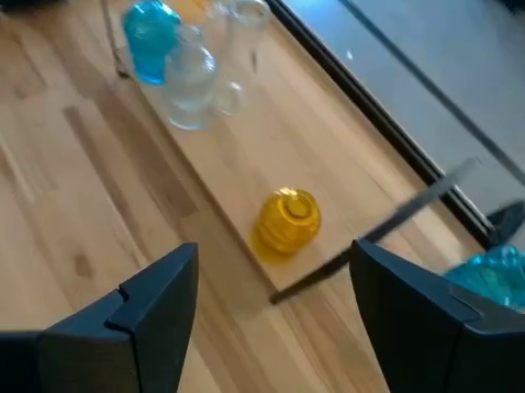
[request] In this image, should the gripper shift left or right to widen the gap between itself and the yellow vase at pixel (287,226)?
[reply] left
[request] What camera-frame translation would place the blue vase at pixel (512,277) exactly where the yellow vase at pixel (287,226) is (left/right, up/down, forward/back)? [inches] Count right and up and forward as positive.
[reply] (-9.5, 2.2, -1.5)
